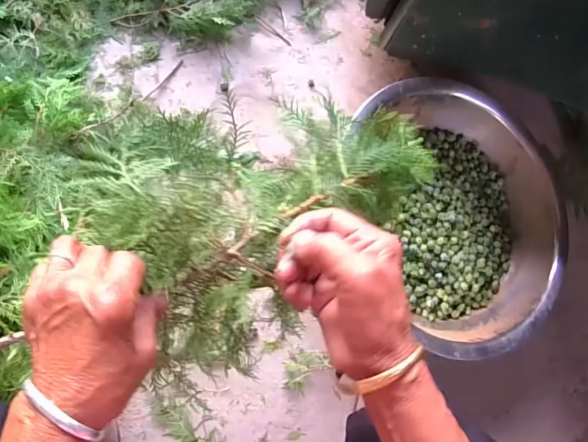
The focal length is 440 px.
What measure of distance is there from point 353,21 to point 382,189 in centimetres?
61.1

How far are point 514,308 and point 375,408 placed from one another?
566mm

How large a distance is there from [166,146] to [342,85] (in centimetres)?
59.8

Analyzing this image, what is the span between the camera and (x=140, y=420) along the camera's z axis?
0.645 meters

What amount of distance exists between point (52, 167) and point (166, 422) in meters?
0.451

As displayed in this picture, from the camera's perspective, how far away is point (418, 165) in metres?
0.416

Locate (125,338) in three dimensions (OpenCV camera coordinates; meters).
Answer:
(-0.089, 0.063, 0.219)

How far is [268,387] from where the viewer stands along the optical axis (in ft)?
2.288

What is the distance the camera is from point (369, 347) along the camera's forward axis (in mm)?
260

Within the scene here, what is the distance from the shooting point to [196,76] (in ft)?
2.567

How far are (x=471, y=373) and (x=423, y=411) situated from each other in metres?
0.673

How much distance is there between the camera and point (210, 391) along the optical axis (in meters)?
0.677

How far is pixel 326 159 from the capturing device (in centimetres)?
37.0

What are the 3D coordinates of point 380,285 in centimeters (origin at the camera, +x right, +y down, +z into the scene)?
(5.1, 3.7, 25.6)

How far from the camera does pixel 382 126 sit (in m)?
0.412

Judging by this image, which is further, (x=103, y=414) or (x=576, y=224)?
(x=576, y=224)

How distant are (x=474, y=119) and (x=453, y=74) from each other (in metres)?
0.134

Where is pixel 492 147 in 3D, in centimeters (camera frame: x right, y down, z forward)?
(40.0, -14.9, 81.4)

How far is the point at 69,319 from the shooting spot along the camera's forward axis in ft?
0.687
